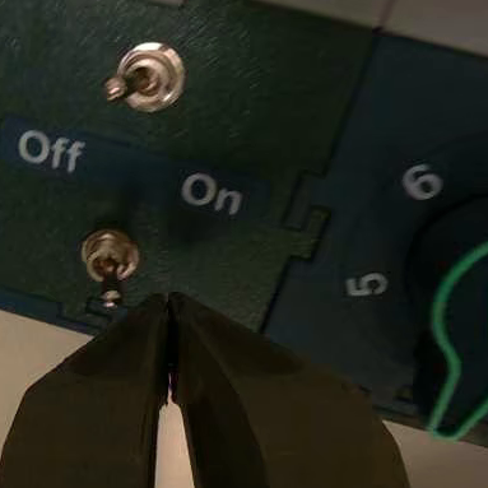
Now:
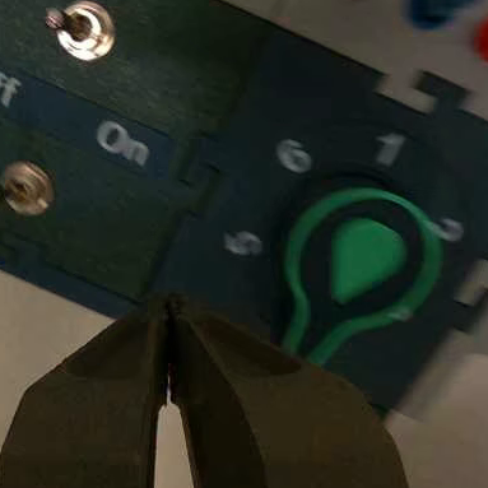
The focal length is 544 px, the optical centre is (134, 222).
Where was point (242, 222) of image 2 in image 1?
[363, 262]
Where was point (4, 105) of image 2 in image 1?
[69, 171]
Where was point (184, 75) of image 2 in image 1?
[275, 109]
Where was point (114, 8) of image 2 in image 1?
[179, 44]
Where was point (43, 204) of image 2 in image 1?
[130, 268]
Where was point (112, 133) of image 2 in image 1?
[198, 185]
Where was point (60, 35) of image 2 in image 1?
[120, 86]
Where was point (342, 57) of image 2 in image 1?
[478, 57]
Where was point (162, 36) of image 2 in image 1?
[242, 68]
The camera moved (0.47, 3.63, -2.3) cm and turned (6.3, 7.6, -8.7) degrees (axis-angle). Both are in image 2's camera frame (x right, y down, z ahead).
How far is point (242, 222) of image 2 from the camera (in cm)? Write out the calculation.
Same point in image 1: (363, 262)
Lens distortion: small
With the camera's turn undone = (363, 262) rotated by (-6.3, -7.6, 8.7) degrees = (273, 348)
Disparity in y = 348 - 222 = 126 px
Pixels from centre = 348 - 222 = 126 px
Depth = (focal length * move down - pixels from centre * move ahead) / disparity = (544 * 3.63 - 126 * (-2.3)) / 126 = (1974.72 - (-289.8)) / 126 = 2264.52 / 126 = 18.0 cm
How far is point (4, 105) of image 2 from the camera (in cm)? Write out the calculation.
Same point in image 1: (69, 171)
Lens distortion: small
With the camera's turn undone = (69, 171) rotated by (-6.3, -7.6, 8.7) degrees = (-1, 215)
Disparity in y = 215 - 105 = 110 px
Pixels from centre = 215 - 222 = -7 px
Depth = (focal length * move down - pixels from centre * move ahead) / disparity = (544 * 3.63 - (-7) * (-2.3)) / 110 = (1974.72 - 16.1) / 110 = 1958.62 / 110 = 17.8 cm
